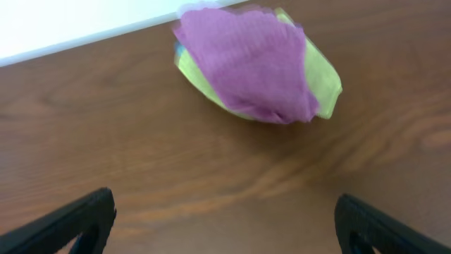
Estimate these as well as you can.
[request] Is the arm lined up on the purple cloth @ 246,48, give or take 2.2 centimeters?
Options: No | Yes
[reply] No
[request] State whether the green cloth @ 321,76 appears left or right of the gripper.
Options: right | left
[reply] right
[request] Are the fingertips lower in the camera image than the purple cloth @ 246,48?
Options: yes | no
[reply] yes
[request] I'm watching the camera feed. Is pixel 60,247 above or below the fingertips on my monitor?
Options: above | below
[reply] below
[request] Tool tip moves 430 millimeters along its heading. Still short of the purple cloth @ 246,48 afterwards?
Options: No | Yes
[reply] No
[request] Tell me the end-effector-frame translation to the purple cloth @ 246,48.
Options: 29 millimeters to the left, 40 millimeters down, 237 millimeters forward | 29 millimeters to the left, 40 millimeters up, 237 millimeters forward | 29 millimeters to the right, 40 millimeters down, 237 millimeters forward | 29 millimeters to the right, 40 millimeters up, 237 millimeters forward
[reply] 29 millimeters to the right, 40 millimeters up, 237 millimeters forward
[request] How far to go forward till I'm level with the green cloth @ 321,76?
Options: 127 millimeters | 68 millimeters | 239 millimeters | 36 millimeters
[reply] 239 millimeters
